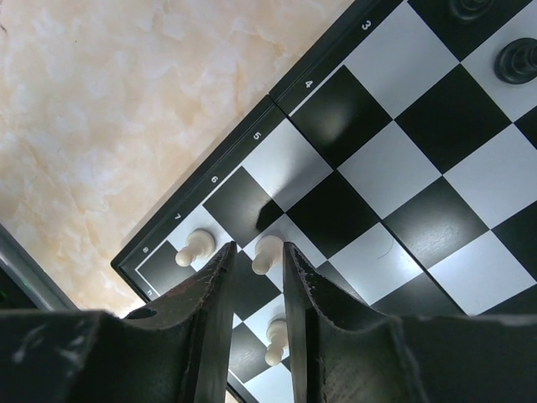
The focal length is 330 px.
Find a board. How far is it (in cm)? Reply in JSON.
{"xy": [403, 168], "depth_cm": 14.3}
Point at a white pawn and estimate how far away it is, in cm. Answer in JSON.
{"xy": [267, 253], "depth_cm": 16.0}
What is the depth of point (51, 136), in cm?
20.7
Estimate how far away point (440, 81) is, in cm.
13.0
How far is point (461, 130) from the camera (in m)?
0.133
